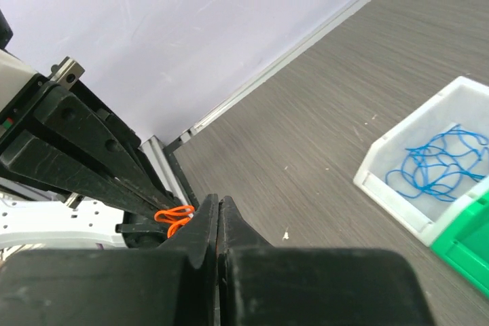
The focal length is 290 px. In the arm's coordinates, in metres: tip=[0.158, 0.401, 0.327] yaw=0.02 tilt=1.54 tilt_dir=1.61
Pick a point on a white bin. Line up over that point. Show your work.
White bin: at (471, 105)
Spot straight below the gripper: (328, 315)
Offset right in the picture ≈ 0.236 m
Offset up in the picture ≈ 0.209 m
Picture right, in the arm's axes = (cos(yaw), sin(yaw)) = (cos(0.02), sin(0.02)) = (1.000, 0.020)
Picture up, in the arm's axes = (-sin(yaw), cos(yaw)) = (-0.020, 1.000)
Move = offset right × picture right + offset up × picture up = 0.236 × (1.000, 0.020) + 0.209 × (-0.020, 1.000) = (0.232, 0.214) m
Goal = tip + move = (0.158, 0.401) + (0.232, 0.214) = (0.390, 0.615) m
Distance to move = √(0.232² + 0.214²) = 0.316 m
Lined up already (within 0.02 m)? 0.316 ≥ 0.02, so no
